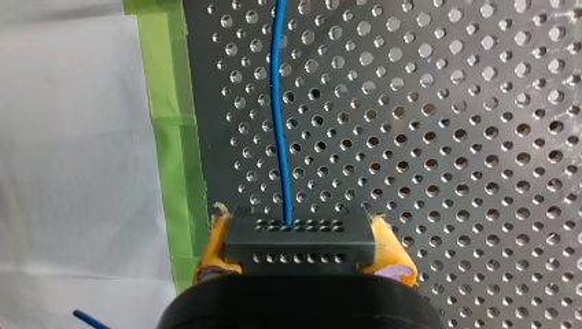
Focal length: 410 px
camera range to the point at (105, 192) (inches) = 15
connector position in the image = (299, 250)
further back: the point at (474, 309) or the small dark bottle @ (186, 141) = Not in this picture
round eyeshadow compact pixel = Not in view
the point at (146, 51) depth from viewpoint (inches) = 13
